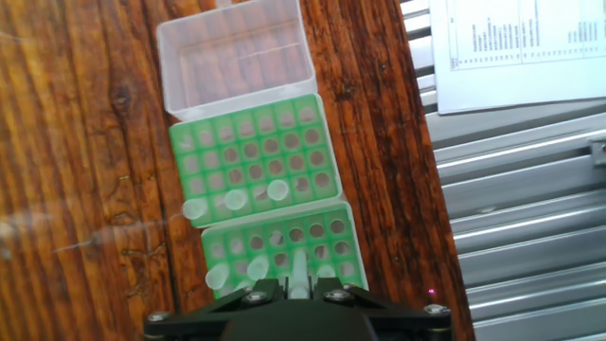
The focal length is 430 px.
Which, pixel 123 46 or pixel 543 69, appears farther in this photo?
pixel 123 46

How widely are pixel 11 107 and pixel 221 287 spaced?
0.349 meters

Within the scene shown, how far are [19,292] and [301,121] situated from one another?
42.3 centimetres

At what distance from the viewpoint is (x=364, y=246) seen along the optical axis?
0.475 metres

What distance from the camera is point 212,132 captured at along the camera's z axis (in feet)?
1.107

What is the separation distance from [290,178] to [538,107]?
0.954ft

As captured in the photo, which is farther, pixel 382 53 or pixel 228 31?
pixel 382 53

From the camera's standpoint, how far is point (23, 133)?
493mm

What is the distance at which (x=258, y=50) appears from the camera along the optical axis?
46.3cm

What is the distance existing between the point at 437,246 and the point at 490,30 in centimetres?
23.5

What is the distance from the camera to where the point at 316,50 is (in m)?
0.462

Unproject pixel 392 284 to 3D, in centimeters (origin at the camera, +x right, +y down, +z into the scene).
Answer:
(9.6, 13.0, 47.5)

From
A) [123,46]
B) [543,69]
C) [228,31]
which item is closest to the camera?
[228,31]

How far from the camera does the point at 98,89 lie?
48.3cm

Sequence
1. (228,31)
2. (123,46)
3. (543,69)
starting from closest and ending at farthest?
(228,31) → (543,69) → (123,46)

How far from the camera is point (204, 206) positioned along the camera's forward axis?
0.335 metres

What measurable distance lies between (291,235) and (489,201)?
0.803 ft

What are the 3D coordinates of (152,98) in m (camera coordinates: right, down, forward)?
(-0.171, -0.076, 0.479)

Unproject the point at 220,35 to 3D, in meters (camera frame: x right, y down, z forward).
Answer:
(-0.081, -0.124, 0.407)

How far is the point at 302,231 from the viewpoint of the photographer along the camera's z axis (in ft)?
1.108

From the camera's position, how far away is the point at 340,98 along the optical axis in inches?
18.28

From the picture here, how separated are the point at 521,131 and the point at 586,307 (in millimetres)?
206
